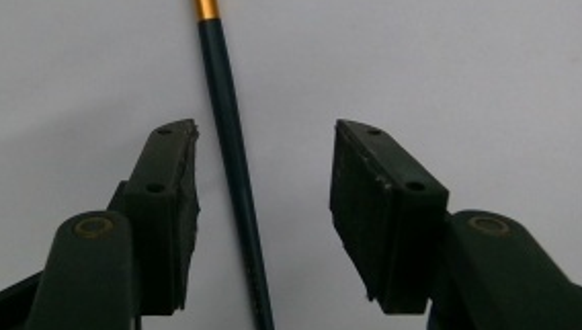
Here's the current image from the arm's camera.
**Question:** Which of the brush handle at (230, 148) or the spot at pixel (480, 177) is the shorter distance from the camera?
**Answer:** The brush handle at (230, 148)

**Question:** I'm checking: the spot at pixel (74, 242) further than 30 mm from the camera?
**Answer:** Yes

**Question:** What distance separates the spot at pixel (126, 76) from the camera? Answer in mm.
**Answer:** 134 mm

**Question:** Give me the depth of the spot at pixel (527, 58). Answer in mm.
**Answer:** 167 mm

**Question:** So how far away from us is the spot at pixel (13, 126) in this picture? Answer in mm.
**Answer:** 126 mm

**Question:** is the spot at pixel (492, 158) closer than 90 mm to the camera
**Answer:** No

